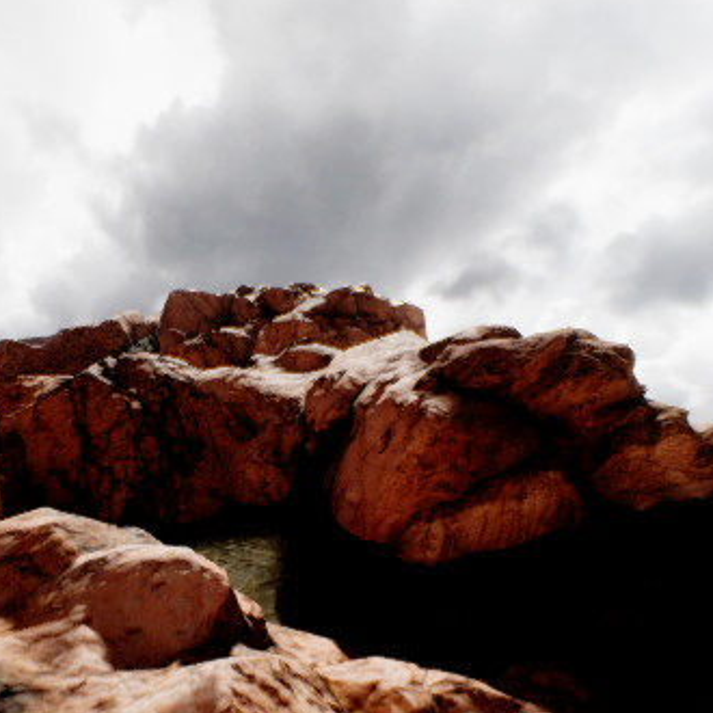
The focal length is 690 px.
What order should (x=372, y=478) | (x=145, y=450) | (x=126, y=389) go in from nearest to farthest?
1. (x=372, y=478)
2. (x=145, y=450)
3. (x=126, y=389)

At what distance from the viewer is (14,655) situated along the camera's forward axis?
15.1 meters

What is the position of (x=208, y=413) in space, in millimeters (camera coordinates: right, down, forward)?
(-9080, 3572, 41276)

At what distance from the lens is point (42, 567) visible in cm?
1797

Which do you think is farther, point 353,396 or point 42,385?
point 42,385

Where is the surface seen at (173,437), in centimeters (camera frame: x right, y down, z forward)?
(-1092, 487, 3986)

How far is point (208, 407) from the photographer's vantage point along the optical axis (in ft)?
136

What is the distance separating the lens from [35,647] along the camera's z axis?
50.6ft

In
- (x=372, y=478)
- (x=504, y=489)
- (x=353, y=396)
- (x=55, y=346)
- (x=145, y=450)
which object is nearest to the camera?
(x=504, y=489)

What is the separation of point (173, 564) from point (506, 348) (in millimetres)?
19084

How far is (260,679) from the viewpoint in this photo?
48.0 ft

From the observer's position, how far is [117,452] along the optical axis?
3770 cm

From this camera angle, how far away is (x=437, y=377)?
32225mm

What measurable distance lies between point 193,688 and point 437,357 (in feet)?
72.0

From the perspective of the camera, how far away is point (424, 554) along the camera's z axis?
91.8 feet

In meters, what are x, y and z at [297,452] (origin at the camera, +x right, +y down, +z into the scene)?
(-3.37, 5.42, 37.85)

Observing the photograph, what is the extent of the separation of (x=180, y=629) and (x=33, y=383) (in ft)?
105

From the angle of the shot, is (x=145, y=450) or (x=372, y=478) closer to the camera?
(x=372, y=478)

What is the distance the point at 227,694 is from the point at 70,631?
511 cm

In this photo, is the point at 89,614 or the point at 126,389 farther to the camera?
the point at 126,389

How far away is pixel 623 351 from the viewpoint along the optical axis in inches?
1254

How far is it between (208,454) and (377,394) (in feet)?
40.1

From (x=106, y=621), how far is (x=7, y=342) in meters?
62.8
